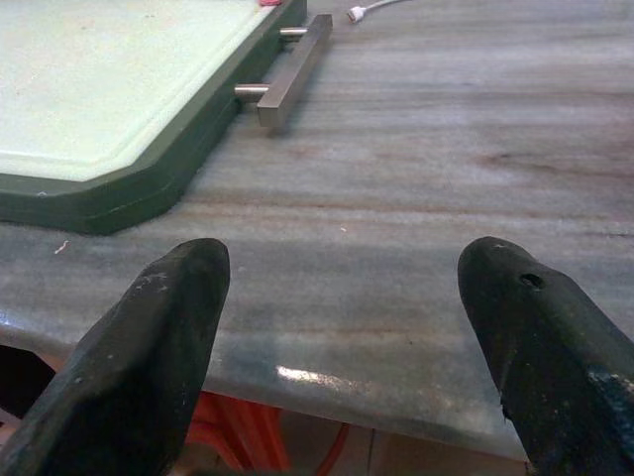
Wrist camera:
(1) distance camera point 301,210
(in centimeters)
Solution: 15.2 cm
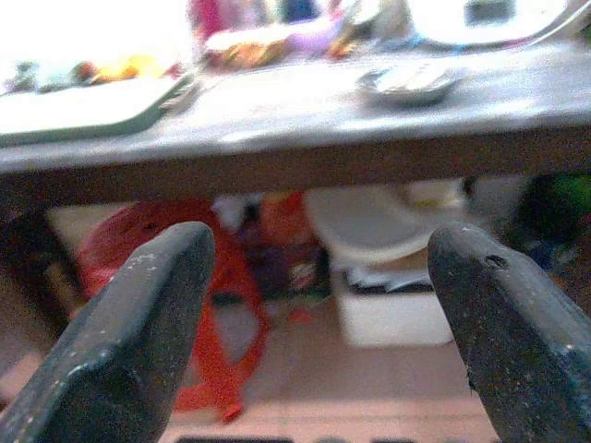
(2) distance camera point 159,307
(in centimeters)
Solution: 6.6 cm
